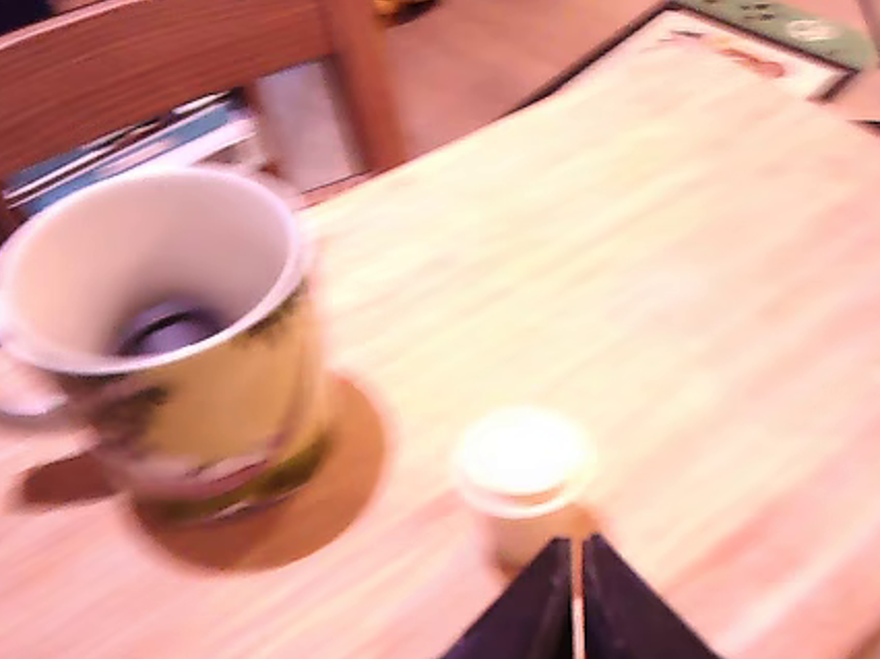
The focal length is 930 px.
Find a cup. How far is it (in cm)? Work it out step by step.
Pixel: (211, 424)
Opposite edges: (96, 441), (240, 174)
Span in pixels = sqrt((240 - 96)**2 + (441 - 174)**2) = 303 px
Physical span ~ 8.8 cm
Depth = focal length * physical span / span in pixels = 930 * 8.8 / 303 = 27.0 cm
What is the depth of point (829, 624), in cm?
26.4
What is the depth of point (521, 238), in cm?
37.7
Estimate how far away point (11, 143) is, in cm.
45.6
